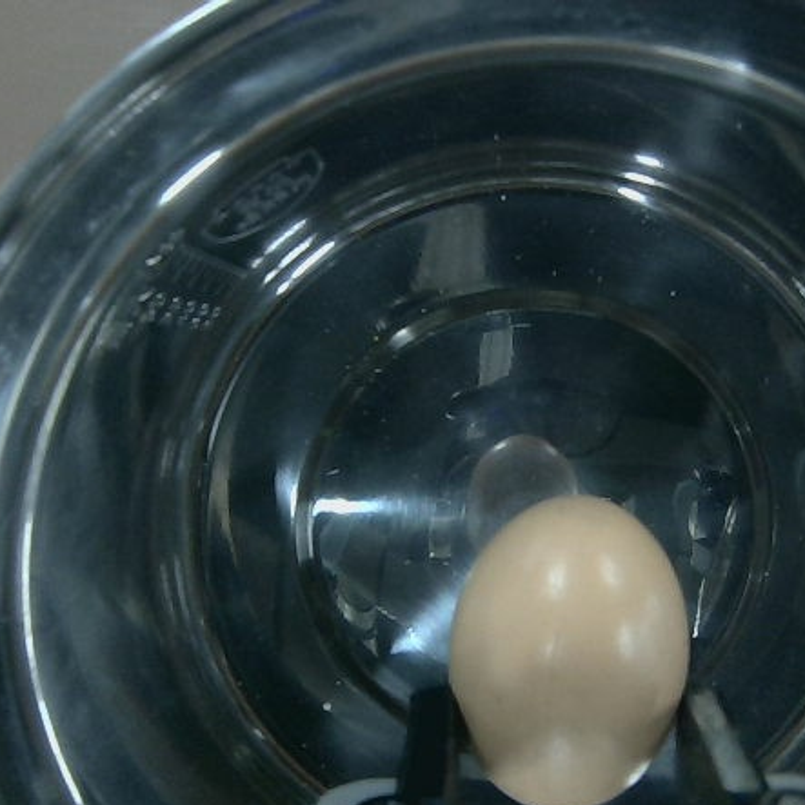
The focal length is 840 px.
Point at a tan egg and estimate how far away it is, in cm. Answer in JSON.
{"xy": [569, 644], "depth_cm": 13.6}
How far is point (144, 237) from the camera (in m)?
0.16
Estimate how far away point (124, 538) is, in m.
0.18
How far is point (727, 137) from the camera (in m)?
0.18
